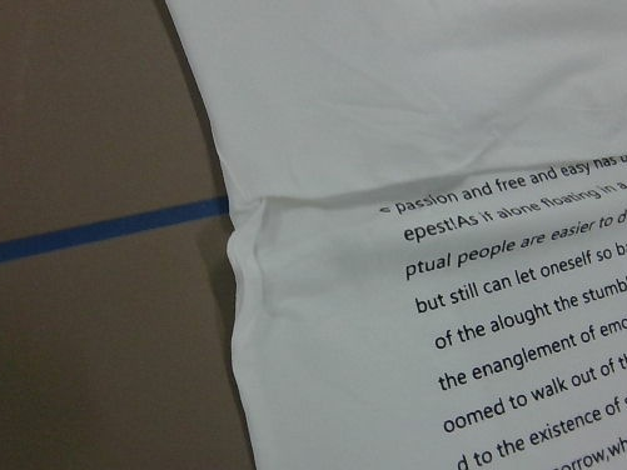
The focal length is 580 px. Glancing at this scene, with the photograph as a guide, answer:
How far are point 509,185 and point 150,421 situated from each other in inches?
9.81

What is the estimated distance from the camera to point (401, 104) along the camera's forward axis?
0.358 m

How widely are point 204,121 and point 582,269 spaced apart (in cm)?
24.4

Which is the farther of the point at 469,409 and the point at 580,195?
the point at 580,195

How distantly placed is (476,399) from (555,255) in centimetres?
10.4

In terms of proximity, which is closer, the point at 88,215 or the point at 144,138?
the point at 88,215

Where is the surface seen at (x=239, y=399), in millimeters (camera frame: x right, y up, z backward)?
(-37, -83, -289)

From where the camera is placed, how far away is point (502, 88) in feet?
1.258

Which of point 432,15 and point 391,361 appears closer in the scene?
point 391,361

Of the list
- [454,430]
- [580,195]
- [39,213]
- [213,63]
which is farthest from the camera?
[580,195]

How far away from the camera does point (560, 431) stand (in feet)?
1.083

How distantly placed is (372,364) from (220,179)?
0.129 meters

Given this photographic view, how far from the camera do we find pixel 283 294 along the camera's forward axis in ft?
1.000

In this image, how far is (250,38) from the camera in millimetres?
343

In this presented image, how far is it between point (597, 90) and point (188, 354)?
322 millimetres

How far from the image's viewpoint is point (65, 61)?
1.024ft

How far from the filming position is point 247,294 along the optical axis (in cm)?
29.8

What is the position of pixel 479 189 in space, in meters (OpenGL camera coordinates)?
(0.101, 0.027, -0.357)

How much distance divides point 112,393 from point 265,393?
0.075m

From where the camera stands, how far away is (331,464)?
29.0 centimetres

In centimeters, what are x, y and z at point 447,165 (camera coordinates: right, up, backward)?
(8.0, 4.2, -35.4)

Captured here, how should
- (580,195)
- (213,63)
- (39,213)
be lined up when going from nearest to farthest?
(39,213) → (213,63) → (580,195)

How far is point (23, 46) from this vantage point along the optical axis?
30.8cm
